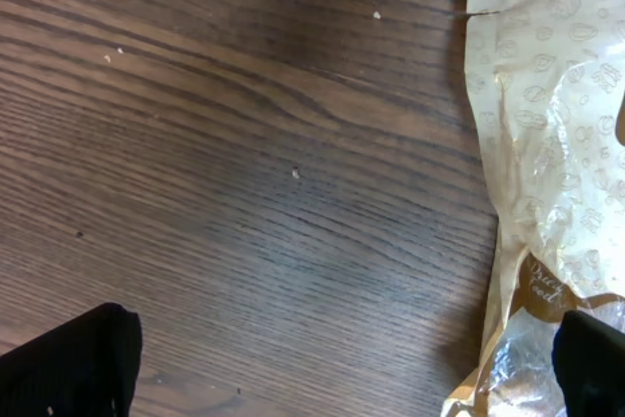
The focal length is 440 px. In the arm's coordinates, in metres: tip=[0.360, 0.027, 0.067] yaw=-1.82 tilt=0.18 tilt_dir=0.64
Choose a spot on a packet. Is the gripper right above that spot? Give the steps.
Packet: pixel (618, 62)
Where the gripper would land: (366, 199)
Gap right in the picture ≈ 0.066 m
Gap up in the picture ≈ 0.055 m
Picture right, in the arm's axes = (cos(yaw), sin(yaw)) = (cos(-1.82), sin(-1.82)) = (-0.247, -0.969)
Picture up, in the arm's axes = (-sin(yaw), cos(yaw)) = (0.969, -0.247)
Move = gap right · picture right + gap up · picture up = 0.066 · (-0.247, -0.969) + 0.055 · (0.969, -0.247) = (0.037, -0.078) m
Goal = tip + move = (0.360, 0.027) + (0.037, -0.078) = (0.397, -0.051) m
Distance to move = √(0.037² + (-0.078)²) = 0.086 m
Lined up (within 0.02 m)? 0.086 ≥ 0.02, so no
